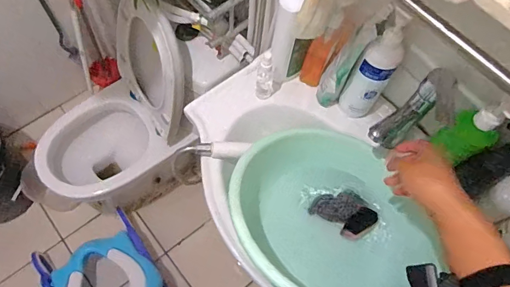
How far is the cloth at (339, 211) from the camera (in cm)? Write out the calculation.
Endpoints: (317, 195), (370, 230)
Actual size ~ 12.0 cm
Size in the image = sqrt((370 - 317)**2 + (230 - 195)**2) = 64 px
Focal length ~ 360 px
Distance from the camera = focal length * actual size / size in the image = 360 * 12.0 / 64 = 67.5 cm
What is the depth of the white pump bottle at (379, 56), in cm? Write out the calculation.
Endpoints: (408, 15), (346, 115)
Actual size ~ 20.6 cm
Size in the image = sqrt((408 - 346)**2 + (115 - 15)**2) = 118 px
Distance from the camera = focal length * actual size / size in the image = 360 * 20.6 / 118 = 62.8 cm
